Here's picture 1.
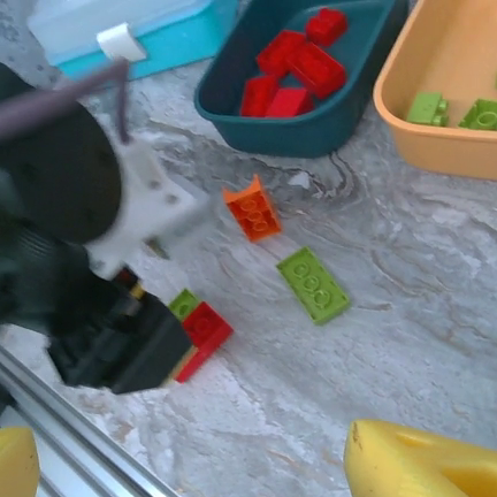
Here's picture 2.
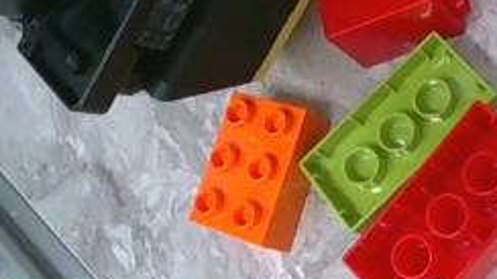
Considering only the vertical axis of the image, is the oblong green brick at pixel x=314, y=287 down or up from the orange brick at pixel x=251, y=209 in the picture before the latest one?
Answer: down
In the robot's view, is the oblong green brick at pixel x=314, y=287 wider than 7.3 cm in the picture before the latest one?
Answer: no
